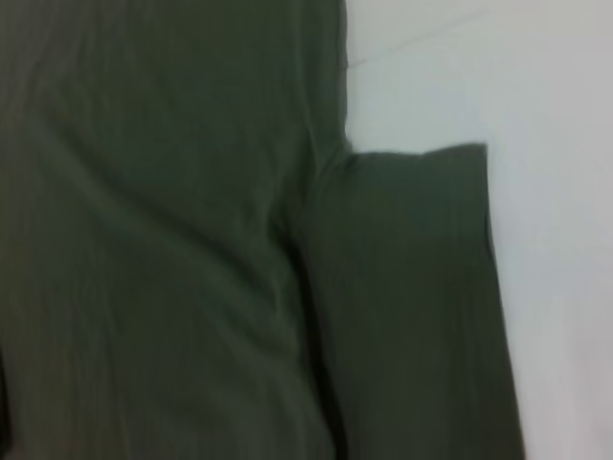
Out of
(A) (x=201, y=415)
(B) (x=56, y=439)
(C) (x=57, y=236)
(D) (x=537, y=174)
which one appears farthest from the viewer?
(C) (x=57, y=236)

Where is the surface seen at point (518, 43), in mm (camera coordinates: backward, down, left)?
(-322, -103, -113)

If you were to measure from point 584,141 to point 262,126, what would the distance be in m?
0.208

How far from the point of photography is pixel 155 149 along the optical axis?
0.461 metres

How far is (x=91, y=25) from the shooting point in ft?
1.870

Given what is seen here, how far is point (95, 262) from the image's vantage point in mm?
460

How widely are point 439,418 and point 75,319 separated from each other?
298mm

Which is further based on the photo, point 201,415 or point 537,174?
point 201,415

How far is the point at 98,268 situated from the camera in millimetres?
455

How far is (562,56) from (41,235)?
43.0cm

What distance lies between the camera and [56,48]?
59.4 centimetres

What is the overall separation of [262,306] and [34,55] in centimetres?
43.9

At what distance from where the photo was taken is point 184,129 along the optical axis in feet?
1.475

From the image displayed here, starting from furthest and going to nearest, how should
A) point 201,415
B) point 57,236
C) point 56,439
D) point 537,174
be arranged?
point 57,236 > point 56,439 > point 201,415 > point 537,174

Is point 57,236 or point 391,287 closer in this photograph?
point 391,287

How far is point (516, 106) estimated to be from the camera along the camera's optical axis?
0.311 metres

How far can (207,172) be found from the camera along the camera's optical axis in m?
0.421

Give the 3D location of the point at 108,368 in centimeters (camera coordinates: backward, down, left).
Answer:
(-41.5, 9.7, 14.4)

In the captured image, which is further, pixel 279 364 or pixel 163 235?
pixel 163 235

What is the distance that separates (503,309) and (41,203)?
417mm

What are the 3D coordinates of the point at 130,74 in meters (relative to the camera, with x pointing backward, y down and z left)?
(-0.509, -0.137, 0.158)

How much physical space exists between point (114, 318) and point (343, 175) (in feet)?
0.671

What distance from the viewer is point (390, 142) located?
347 millimetres
